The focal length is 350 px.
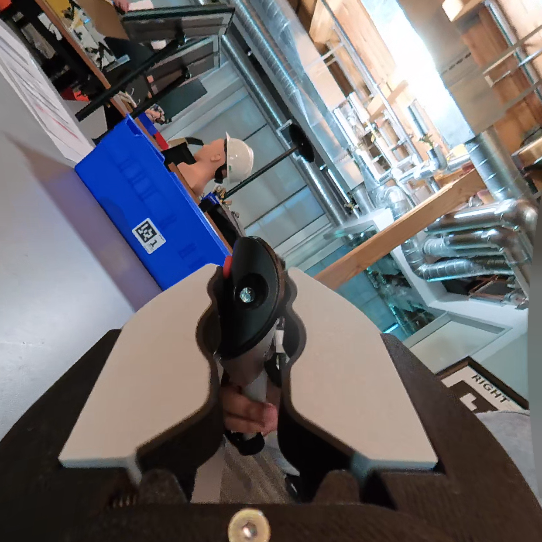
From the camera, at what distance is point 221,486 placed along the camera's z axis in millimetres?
278

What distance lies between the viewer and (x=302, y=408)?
7.1 centimetres

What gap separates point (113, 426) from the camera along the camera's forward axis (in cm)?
6.6

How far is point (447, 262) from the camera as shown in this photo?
3900 millimetres

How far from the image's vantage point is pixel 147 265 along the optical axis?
482 mm

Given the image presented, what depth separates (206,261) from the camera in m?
0.48

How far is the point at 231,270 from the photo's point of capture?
12.1 centimetres

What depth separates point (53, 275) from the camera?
9.90 inches

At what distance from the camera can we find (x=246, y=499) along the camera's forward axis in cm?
30.3

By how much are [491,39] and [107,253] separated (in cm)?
370.1

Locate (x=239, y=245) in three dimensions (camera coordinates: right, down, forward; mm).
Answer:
(-11, -8, 120)

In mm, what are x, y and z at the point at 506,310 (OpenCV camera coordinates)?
(2212, 398, 3414)

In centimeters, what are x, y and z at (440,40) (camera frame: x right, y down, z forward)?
(111.2, -150.8, 250.0)

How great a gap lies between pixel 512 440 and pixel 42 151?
581 millimetres
